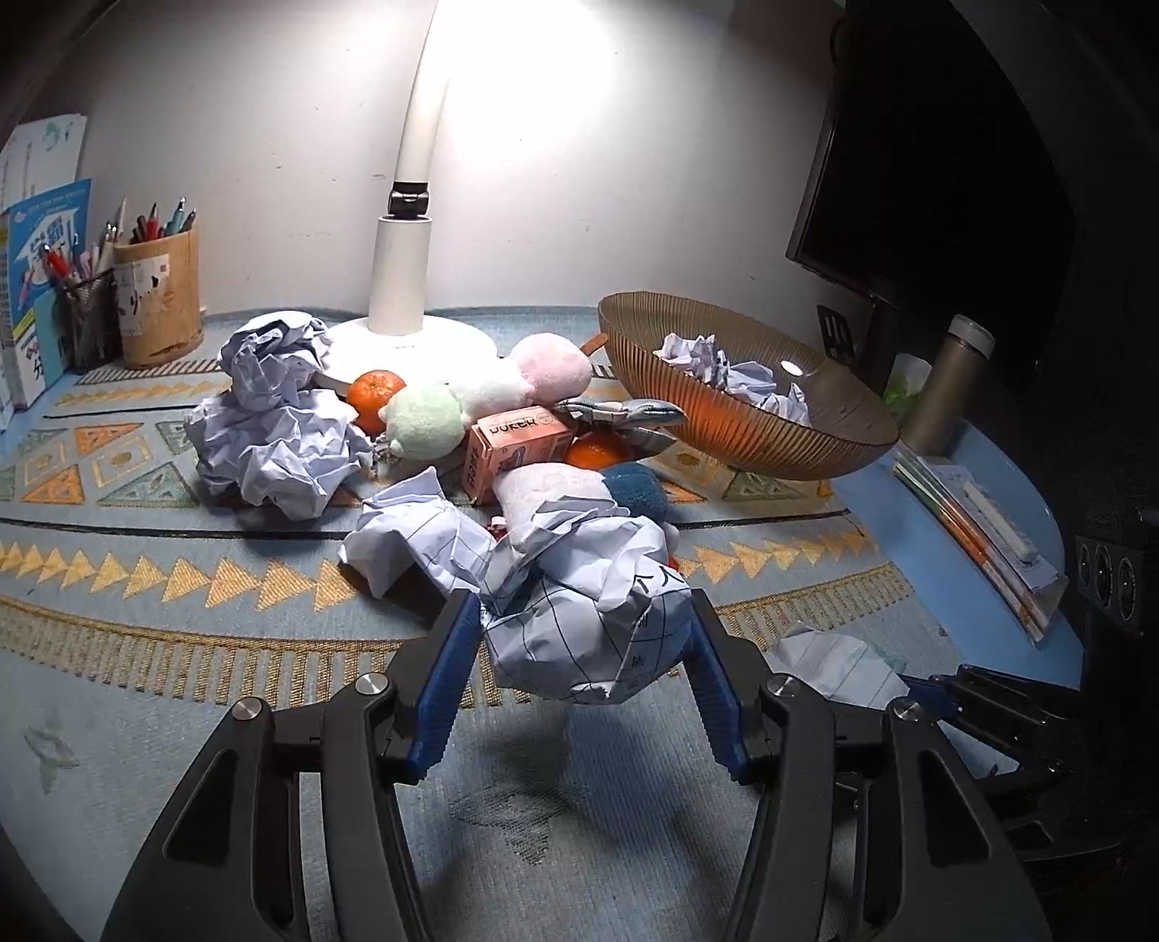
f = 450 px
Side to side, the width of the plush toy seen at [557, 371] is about 3 centimeters.
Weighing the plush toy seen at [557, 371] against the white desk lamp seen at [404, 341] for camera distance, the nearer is the plush toy.
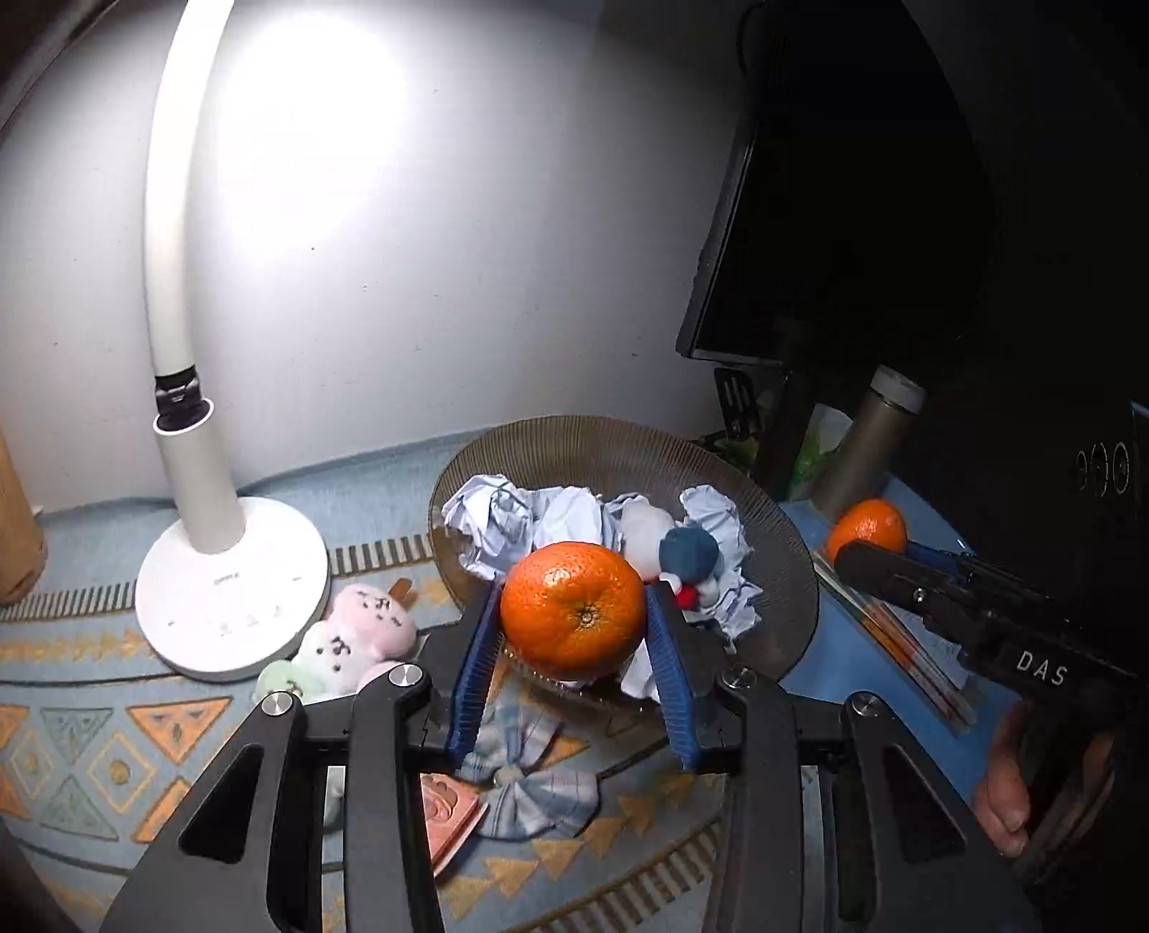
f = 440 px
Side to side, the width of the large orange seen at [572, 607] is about 4 centimeters.
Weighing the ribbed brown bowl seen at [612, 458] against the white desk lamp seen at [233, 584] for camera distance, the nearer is the white desk lamp.
